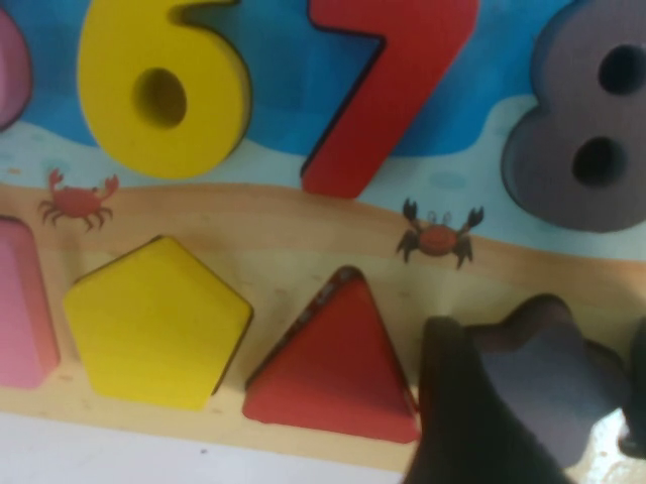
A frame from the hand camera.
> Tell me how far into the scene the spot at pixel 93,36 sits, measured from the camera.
About 102 mm from the camera.
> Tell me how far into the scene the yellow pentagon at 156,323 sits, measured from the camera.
About 121 mm from the camera.
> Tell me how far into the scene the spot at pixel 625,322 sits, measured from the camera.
About 121 mm from the camera.
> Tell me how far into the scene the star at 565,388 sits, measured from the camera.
About 115 mm from the camera.
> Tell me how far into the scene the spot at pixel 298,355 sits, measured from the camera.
About 123 mm from the camera.
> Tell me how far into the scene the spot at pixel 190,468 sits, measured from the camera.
About 148 mm from the camera.
